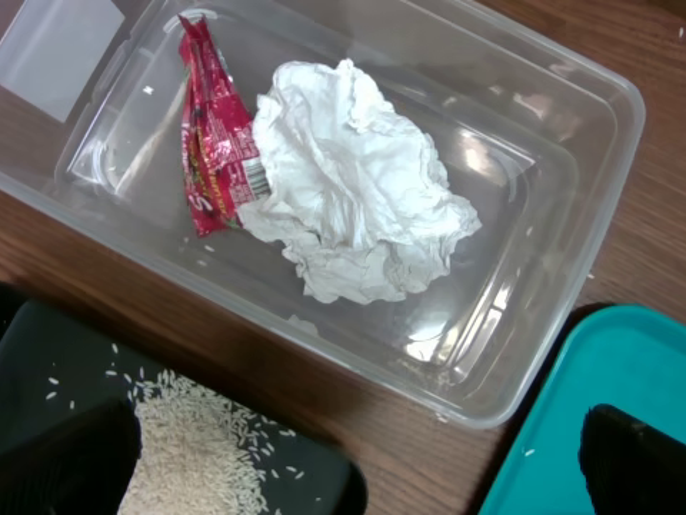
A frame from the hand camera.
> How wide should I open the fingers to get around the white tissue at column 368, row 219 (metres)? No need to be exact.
Probably around 0.11 metres.
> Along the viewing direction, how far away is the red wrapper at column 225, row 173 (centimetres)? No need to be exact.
Somewhere near 30 centimetres.
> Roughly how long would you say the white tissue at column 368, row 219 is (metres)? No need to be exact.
I'd say 0.16 metres.
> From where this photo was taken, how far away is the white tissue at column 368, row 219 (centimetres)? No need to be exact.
Its depth is about 29 centimetres.
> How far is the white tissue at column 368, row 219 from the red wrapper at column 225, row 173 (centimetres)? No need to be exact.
The distance is about 10 centimetres.
